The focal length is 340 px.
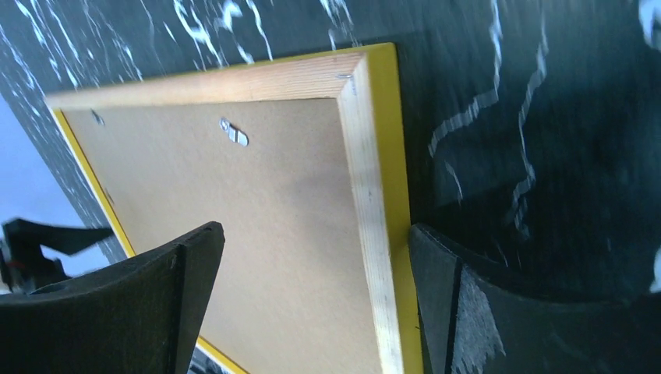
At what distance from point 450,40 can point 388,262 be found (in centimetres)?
9.1

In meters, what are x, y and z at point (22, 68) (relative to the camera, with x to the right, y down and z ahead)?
(-0.416, -0.164, 0.450)

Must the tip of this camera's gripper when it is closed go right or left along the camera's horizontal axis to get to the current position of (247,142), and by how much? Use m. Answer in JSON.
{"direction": "left", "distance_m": 0.040}

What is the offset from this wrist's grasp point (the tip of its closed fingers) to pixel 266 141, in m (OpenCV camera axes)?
(-0.027, -0.044, 0.034)

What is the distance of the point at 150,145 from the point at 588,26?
297mm

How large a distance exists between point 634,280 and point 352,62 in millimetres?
115

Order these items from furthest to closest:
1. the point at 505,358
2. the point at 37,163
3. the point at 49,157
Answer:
1. the point at 37,163
2. the point at 49,157
3. the point at 505,358

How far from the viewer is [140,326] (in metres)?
0.08

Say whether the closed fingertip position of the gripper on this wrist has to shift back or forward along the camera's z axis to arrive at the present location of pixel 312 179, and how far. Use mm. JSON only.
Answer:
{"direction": "forward", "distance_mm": 24}

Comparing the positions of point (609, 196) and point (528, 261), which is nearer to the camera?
point (609, 196)

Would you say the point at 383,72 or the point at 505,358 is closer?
the point at 505,358

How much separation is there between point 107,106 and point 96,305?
0.30 metres

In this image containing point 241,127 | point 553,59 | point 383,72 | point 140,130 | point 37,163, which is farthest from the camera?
point 37,163

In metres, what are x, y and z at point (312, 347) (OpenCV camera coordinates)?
(-0.014, 0.122, 0.260)

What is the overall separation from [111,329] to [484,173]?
0.12 metres

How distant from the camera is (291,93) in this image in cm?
14.9

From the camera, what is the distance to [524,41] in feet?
0.32

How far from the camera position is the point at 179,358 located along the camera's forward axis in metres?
0.10

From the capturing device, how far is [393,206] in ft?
0.46

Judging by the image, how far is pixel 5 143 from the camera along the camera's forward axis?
647mm

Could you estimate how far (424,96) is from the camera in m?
0.12

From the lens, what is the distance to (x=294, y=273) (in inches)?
8.98

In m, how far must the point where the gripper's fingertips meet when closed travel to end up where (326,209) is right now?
0.03

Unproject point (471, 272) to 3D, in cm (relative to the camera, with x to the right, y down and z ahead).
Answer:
(3.7, 2.1, 8.8)

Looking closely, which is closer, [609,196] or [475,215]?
[609,196]

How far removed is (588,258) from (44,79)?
21.83 inches

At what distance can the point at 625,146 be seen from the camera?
93 millimetres
